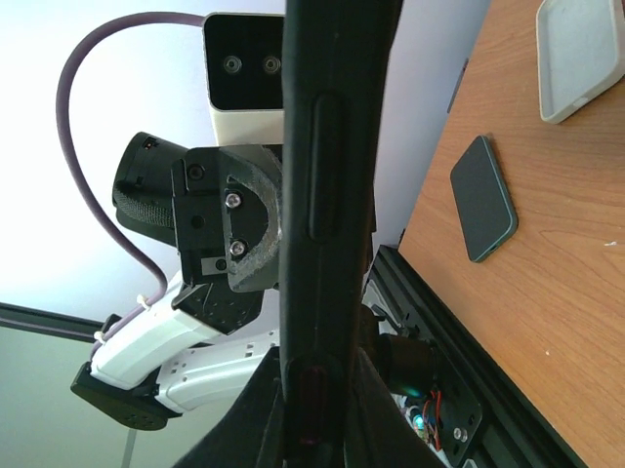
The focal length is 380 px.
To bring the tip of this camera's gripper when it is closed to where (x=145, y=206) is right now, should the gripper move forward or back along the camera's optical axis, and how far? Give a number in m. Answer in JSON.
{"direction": "forward", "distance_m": 0.153}

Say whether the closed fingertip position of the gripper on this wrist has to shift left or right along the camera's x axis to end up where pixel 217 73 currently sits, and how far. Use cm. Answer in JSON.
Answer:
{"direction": "left", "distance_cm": 4.4}

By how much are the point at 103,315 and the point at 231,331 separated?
1.660ft

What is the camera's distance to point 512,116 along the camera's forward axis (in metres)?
0.410

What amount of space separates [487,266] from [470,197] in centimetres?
9.0

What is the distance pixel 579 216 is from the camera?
0.293 m

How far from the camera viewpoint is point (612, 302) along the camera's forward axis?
25.0cm

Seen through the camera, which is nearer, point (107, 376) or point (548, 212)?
point (548, 212)

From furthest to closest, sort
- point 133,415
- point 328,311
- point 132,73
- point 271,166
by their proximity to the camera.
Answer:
1. point 132,73
2. point 133,415
3. point 271,166
4. point 328,311

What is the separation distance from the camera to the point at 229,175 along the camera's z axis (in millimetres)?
163

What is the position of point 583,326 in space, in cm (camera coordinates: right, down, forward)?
(19.1, 6.6, 26.6)

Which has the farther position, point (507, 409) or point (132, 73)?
point (132, 73)

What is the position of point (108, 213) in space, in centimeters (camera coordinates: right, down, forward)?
(-34.8, -3.3, 64.9)

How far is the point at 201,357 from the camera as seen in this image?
1.419 ft

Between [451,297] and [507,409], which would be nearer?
[507,409]

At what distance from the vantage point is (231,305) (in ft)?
1.009

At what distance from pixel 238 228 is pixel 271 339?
0.896 feet

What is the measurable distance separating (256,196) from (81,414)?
984 millimetres

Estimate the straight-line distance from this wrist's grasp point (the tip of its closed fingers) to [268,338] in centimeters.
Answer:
33.5

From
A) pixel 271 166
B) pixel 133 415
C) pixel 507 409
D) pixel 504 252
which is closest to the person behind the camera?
pixel 271 166

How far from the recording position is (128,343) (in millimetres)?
382

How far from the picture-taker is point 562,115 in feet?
1.075

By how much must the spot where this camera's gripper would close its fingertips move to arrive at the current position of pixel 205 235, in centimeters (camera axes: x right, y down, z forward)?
(-5.5, -3.1, 9.8)

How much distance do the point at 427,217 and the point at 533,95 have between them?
215mm

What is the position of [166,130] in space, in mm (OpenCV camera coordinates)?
(-234, -164, 612)

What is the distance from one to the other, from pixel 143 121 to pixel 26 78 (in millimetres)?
177

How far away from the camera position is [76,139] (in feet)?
1.978
